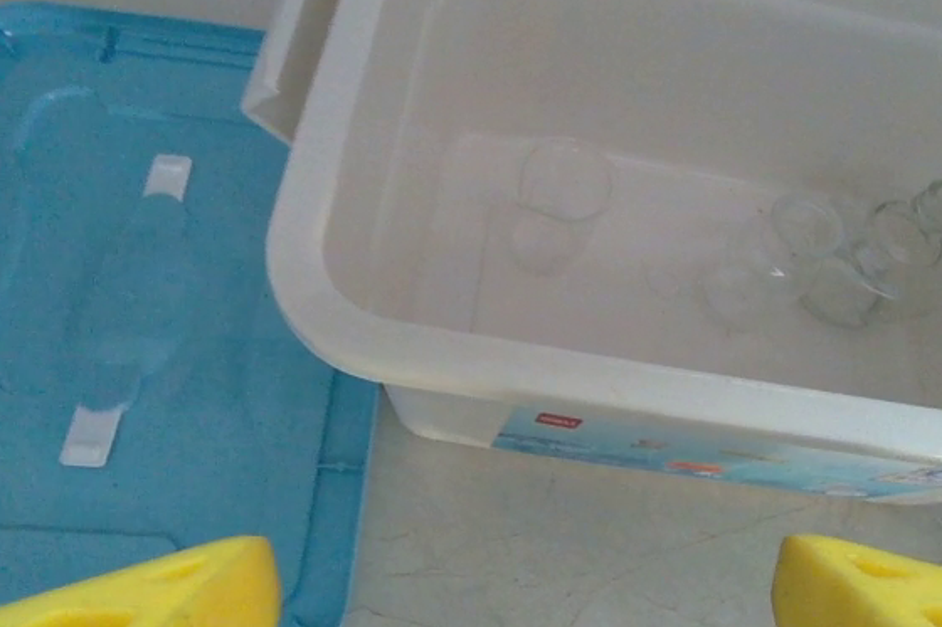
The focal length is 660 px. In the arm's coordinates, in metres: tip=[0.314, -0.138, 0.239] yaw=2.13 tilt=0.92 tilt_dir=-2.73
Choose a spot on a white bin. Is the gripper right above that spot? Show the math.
White bin: pixel (740, 61)
Going straight down, the gripper lands at: (435, 621)
Error right in the picture ≈ 0.135 m
Error up in the picture ≈ 0.250 m
Picture right, in the arm's axes = (cos(yaw), sin(yaw)) = (cos(2.13), sin(2.13)) = (-0.531, 0.848)
Picture up, in the arm's axes = (-sin(yaw), cos(yaw)) = (-0.848, -0.531)
Move = error right × picture right + error up × picture up = 0.135 × (-0.531, 0.848) + 0.250 × (-0.848, -0.531) = (-0.284, -0.018) m
New position = tip + move = (0.314, -0.138) + (-0.284, -0.018) = (0.030, -0.156) m
Length of the move = √((-0.284)² + (-0.018)²) = 0.285 m
Lined up (within 0.02 m)? 0.285 ≥ 0.02, so no
